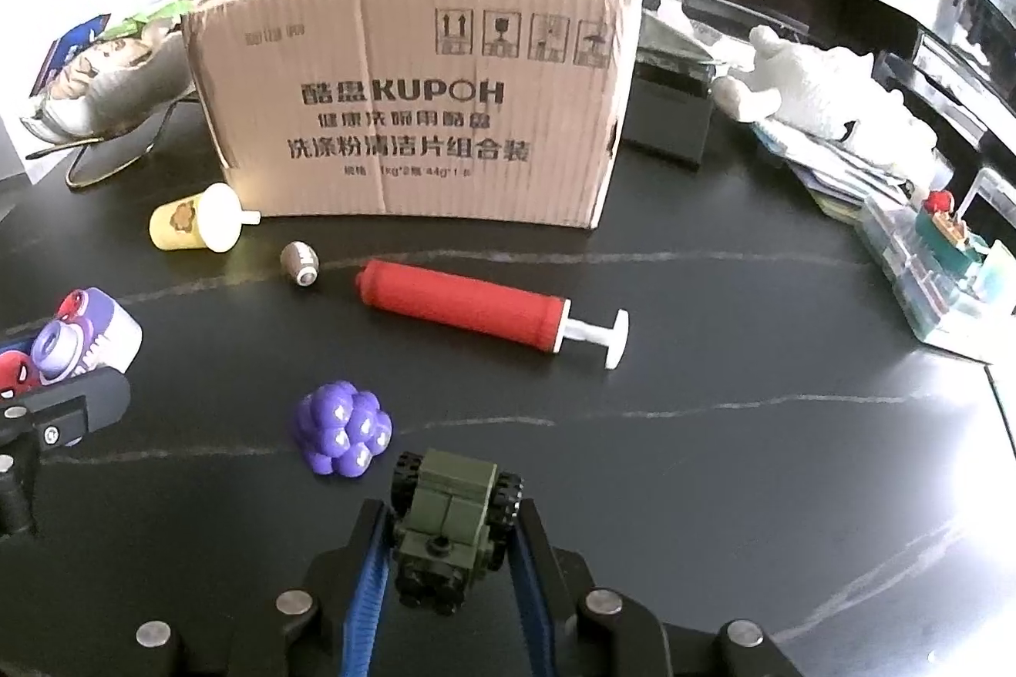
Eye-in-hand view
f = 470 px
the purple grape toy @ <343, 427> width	4 centimeters
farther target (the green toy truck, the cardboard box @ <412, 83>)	the cardboard box
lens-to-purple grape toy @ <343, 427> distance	18 centimeters
